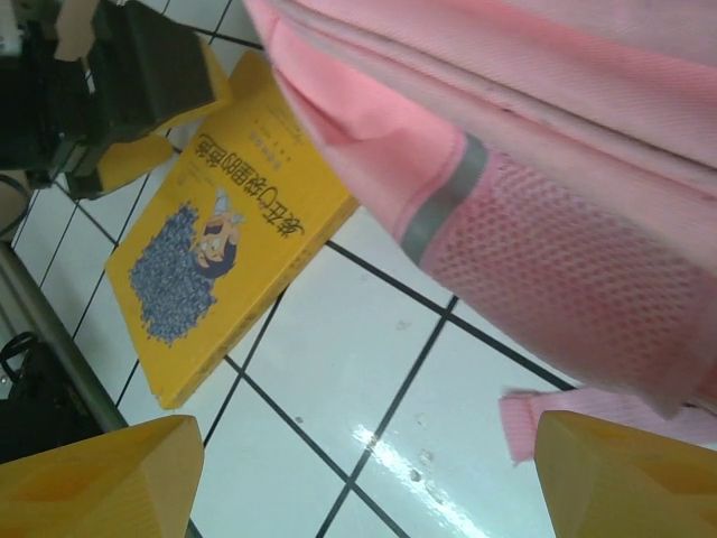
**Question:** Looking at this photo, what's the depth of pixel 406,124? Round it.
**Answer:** 15 cm

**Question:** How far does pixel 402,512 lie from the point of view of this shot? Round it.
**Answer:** 21 cm

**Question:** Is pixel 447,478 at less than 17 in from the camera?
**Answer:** yep

